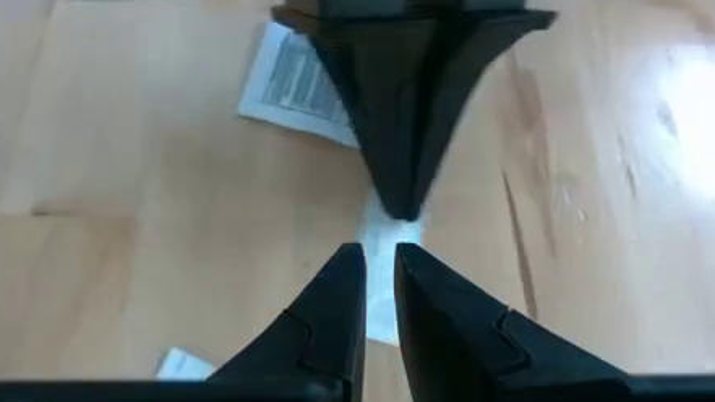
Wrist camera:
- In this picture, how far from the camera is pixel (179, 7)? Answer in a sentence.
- The estimated depth of pixel (179, 7) from the camera is 205 millimeters.
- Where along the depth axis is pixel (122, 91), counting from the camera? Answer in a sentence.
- Pixel (122, 91) lies at roughly 185 millimeters from the camera.
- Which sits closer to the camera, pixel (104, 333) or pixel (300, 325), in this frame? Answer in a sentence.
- Measured from the camera, the closer of pixel (104, 333) and pixel (300, 325) is pixel (300, 325).
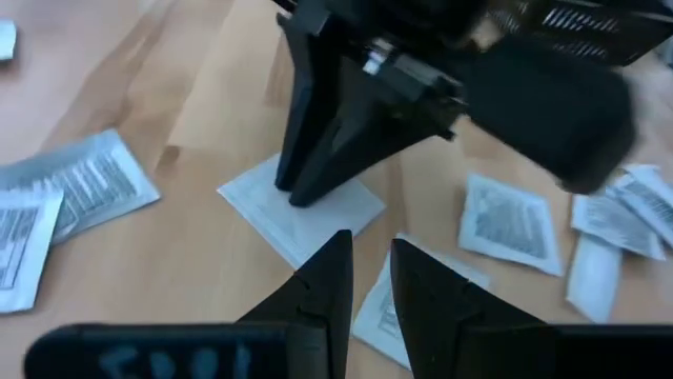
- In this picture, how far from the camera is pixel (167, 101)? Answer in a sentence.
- The estimated depth of pixel (167, 101) from the camera is 198 millimeters.
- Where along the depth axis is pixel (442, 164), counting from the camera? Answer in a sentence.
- Pixel (442, 164) lies at roughly 207 millimeters from the camera.
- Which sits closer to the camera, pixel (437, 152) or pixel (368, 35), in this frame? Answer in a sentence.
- Measured from the camera, the closer of pixel (437, 152) and pixel (368, 35) is pixel (368, 35).
